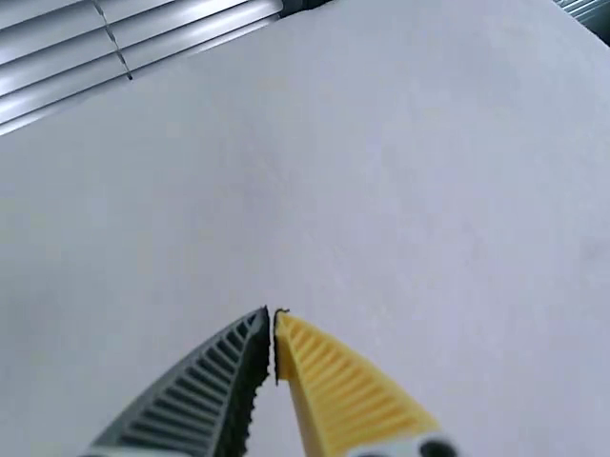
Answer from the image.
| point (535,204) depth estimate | 30.2 centimeters |
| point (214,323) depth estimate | 26.0 centimeters |
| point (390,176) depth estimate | 30.4 centimeters |
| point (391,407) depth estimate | 8.9 centimeters |
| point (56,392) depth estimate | 24.2 centimeters |
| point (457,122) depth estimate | 32.5 centimeters |
